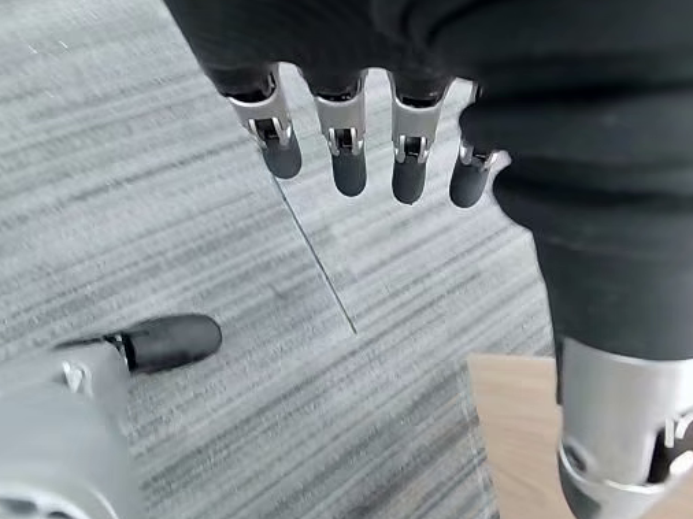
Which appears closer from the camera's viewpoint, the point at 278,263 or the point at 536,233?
the point at 536,233

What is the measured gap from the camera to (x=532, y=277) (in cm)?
76.1

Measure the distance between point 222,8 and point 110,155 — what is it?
58.4cm

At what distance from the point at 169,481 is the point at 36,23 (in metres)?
0.598

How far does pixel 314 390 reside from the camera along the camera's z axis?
1.965 ft

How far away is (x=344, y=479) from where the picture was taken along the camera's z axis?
58.7 cm

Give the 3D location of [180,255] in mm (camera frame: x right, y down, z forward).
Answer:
(-216, -4, 583)

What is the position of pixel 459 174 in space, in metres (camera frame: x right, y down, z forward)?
(0.043, -0.032, 0.164)

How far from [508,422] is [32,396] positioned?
54.3 centimetres

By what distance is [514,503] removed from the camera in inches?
23.44

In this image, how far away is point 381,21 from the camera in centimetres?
6.8

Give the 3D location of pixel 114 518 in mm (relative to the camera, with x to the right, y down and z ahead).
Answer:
(-112, 125, 206)

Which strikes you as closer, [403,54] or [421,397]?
[403,54]

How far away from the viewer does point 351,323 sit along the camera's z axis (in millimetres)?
635

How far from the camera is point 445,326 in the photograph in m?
0.686

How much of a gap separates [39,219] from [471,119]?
612 millimetres

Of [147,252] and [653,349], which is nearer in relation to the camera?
[653,349]

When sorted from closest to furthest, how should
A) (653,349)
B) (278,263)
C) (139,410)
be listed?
(653,349) < (139,410) < (278,263)

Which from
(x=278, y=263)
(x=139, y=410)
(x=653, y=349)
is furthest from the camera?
(x=278, y=263)

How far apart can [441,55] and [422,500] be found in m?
0.688

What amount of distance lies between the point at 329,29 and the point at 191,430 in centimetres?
56.5

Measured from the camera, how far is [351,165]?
183 mm

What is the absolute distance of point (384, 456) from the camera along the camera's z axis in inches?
24.07
